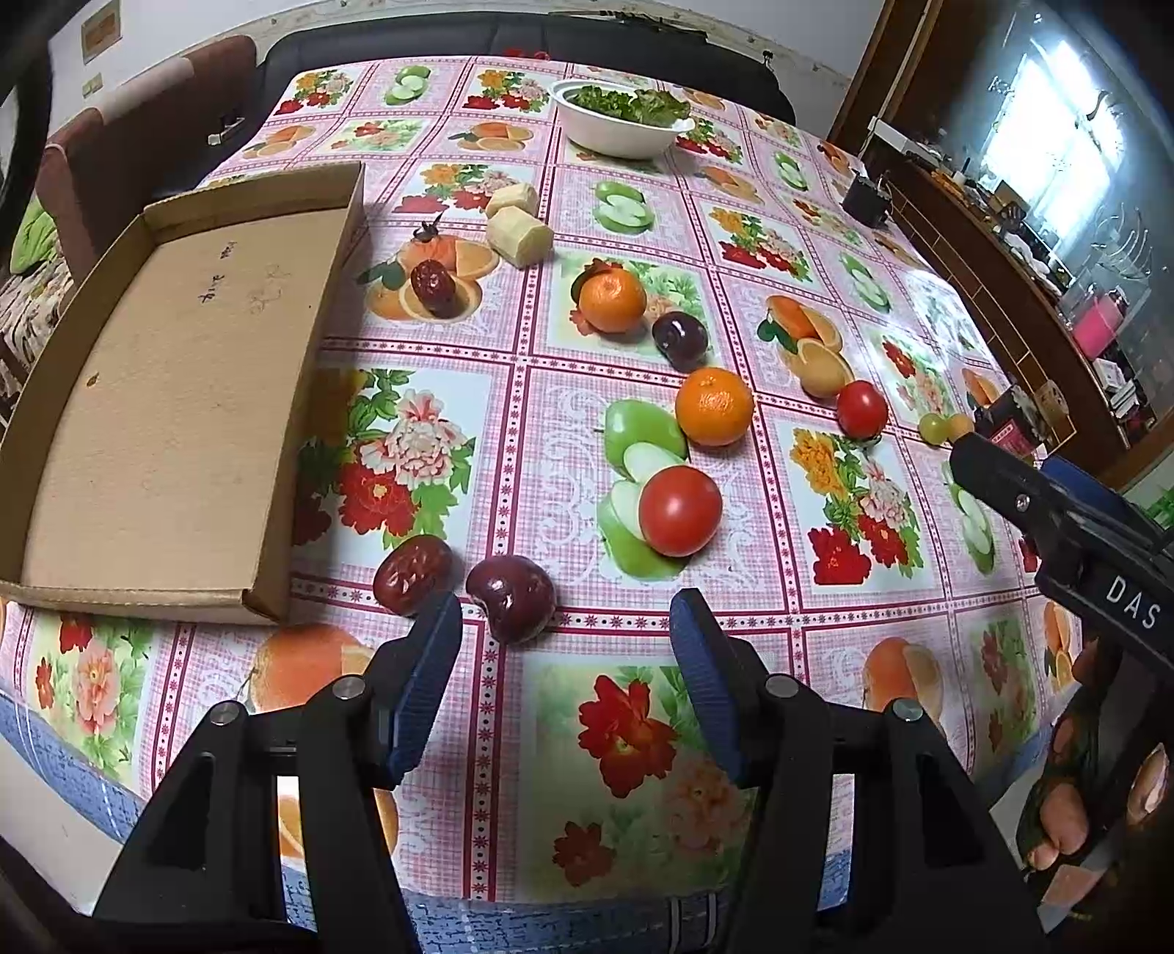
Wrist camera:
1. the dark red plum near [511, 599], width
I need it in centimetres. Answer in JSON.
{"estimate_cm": 2.4}
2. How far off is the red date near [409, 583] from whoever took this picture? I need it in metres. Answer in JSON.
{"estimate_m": 0.141}
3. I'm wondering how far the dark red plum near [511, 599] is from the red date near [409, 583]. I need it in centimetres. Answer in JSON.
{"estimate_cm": 3.4}
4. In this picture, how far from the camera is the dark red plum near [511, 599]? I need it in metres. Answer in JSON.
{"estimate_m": 0.139}
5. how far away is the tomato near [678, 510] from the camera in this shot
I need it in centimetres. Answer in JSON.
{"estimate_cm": 15.8}
